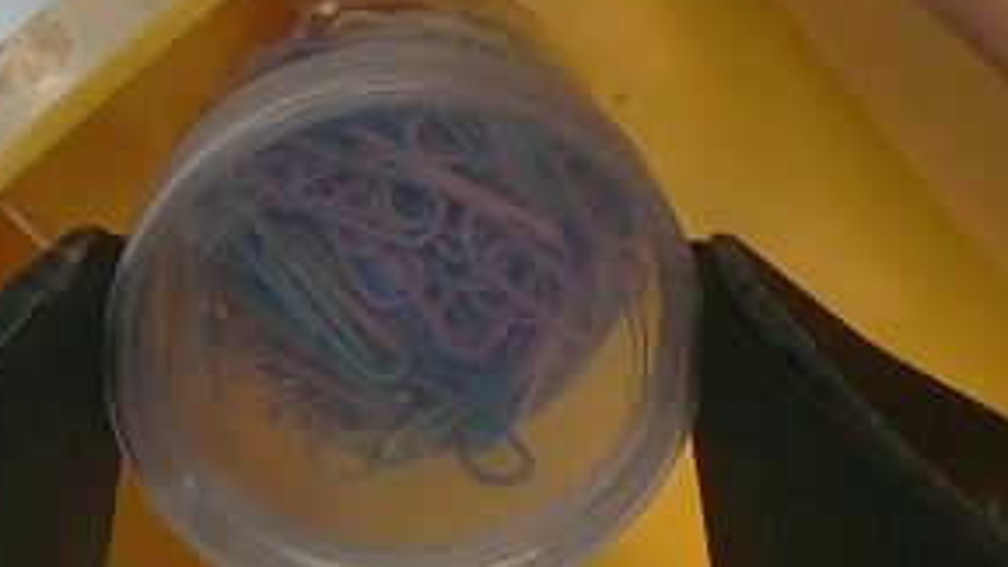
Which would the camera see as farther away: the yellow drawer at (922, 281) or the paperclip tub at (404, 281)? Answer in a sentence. The yellow drawer is the more distant one.
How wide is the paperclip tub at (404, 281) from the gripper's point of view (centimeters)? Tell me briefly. The paperclip tub at (404, 281): about 5.7 cm.
